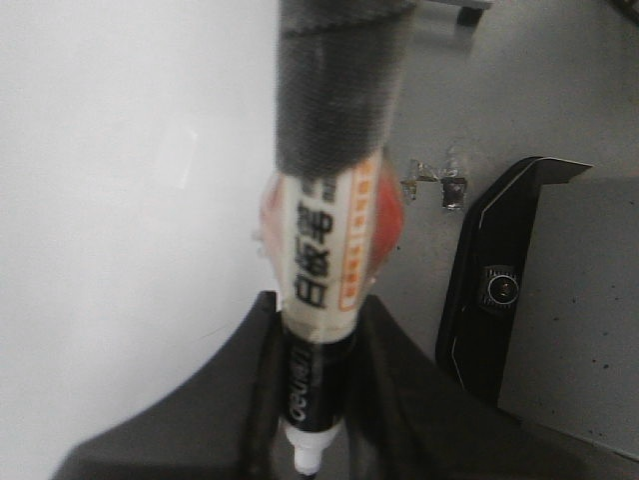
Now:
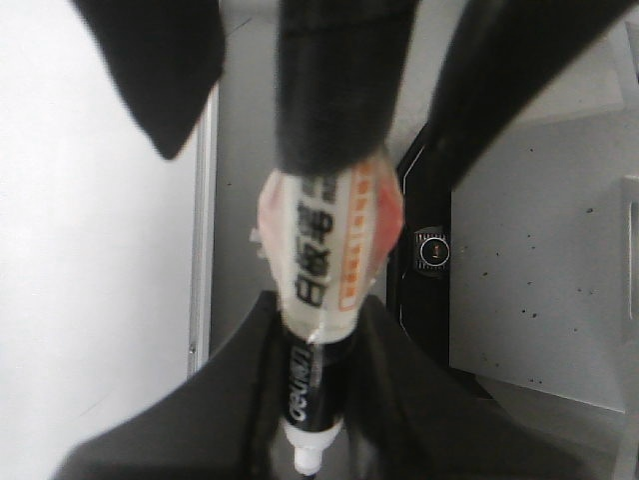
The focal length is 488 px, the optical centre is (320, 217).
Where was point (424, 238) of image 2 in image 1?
[494, 274]
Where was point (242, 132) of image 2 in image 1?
hidden
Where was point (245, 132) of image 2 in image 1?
hidden
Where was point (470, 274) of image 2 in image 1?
[538, 317]
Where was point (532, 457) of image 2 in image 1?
on the gripper
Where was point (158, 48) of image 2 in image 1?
moved
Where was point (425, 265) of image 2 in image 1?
[491, 301]
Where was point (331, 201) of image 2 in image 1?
moved
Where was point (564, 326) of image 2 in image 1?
[637, 381]
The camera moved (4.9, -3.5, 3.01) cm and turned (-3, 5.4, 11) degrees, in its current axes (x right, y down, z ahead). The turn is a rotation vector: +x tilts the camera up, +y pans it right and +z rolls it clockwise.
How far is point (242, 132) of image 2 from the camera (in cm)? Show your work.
Same point in image 1: hidden, so can't triangulate
Estimated depth ≈ 107.0 cm
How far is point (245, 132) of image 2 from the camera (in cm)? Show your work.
Same point in image 1: hidden, so can't triangulate
Estimated depth ≈ 107.0 cm
